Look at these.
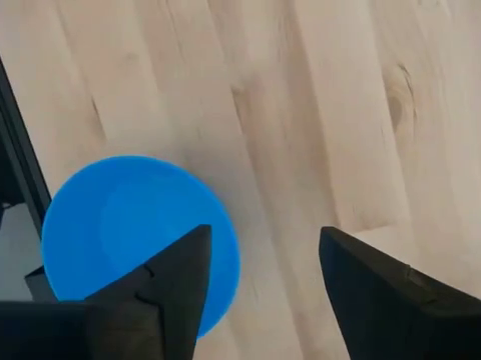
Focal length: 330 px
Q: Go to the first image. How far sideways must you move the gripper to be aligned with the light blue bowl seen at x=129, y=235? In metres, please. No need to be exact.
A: 0.09 m to the left
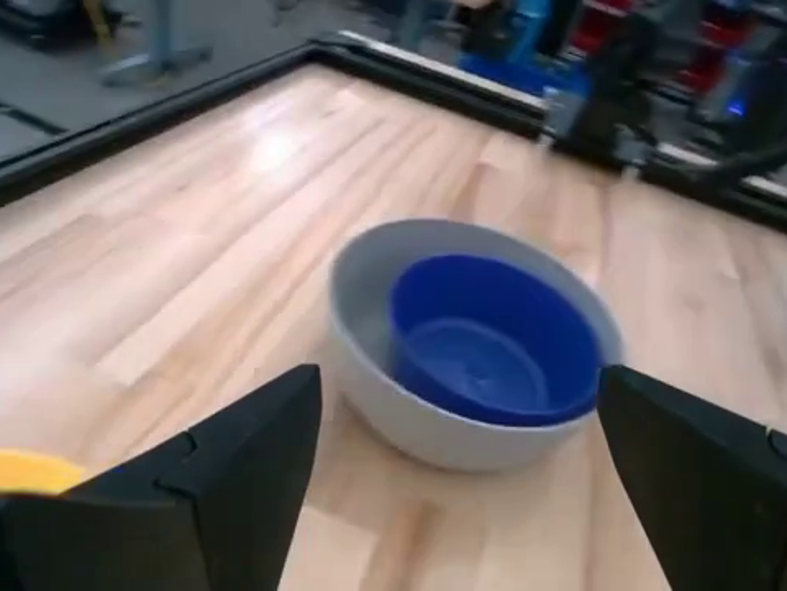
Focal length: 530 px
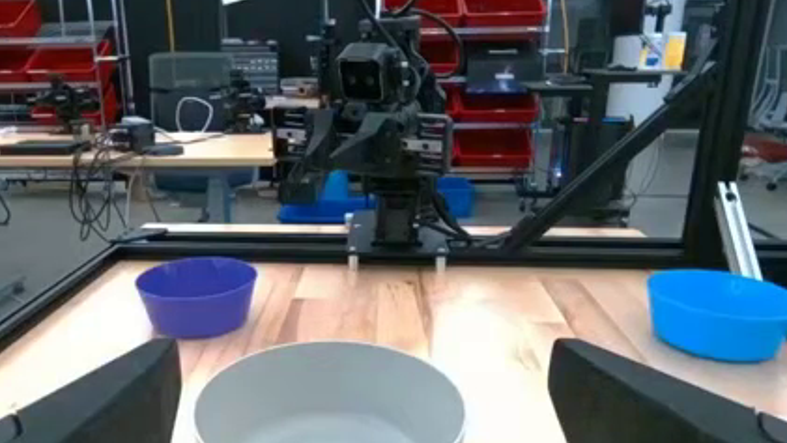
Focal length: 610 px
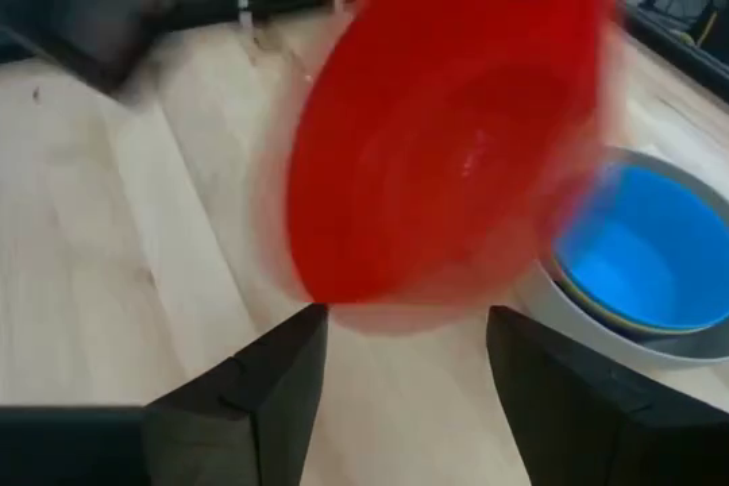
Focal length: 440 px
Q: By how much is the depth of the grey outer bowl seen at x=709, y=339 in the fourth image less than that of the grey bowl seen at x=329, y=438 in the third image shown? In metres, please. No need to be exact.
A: 0.16 m
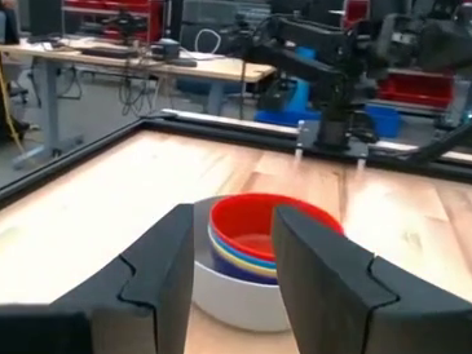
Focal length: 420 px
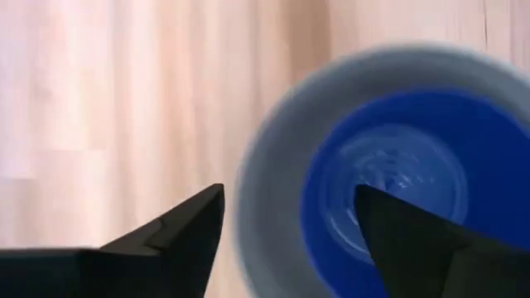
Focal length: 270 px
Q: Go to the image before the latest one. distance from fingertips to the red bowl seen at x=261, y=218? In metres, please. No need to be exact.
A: About 0.31 m
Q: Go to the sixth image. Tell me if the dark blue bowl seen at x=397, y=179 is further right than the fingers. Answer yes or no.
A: Yes
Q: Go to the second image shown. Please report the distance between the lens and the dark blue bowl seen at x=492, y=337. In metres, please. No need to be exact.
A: About 0.34 m
